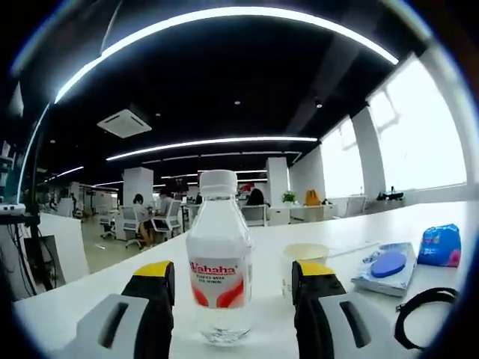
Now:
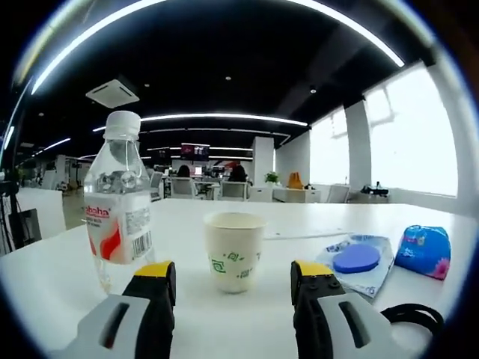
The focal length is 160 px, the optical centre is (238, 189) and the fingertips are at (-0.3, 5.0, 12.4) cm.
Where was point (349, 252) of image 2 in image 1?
[381, 260]
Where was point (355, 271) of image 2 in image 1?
[388, 274]
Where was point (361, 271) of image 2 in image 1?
[393, 274]
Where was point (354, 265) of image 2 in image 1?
[387, 270]
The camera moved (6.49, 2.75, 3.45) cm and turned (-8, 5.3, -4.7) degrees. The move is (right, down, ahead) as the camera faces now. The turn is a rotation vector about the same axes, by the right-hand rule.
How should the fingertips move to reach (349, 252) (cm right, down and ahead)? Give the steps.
In image 1: (381, 260)
Lens distortion: too large to triangulate
Depth: about 19.6 cm
Right of the camera: about 17.9 cm
Down from the camera: about 10.1 cm
Offset = (right, down, depth) - fingertips = (17.9, 10.1, 19.6) - (-0.3, 5.0, 12.4) = (18.2, 5.1, 7.2) cm
Is that point where the fingertips would close? no
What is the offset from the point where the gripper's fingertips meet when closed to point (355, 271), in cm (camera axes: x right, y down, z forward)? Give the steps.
In image 1: (388, 274)
Lens distortion: too large to triangulate
Depth: about 14.6 cm
Right of the camera: about 15.4 cm
Down from the camera: about 10.7 cm
Offset = (right, down, depth) - fingertips = (15.4, 10.7, 14.6) - (-0.3, 5.0, 12.4) = (15.7, 5.7, 2.2) cm
Is that point where the fingertips would close? no
